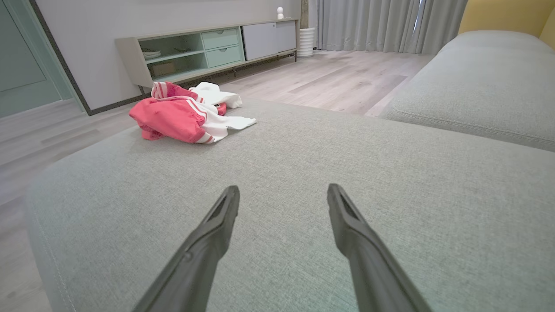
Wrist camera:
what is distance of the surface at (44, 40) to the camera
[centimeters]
150.4 centimeters.

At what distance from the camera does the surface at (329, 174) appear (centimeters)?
24.4 centimeters.

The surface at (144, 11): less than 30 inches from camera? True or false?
False.

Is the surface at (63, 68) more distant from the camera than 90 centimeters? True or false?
True.

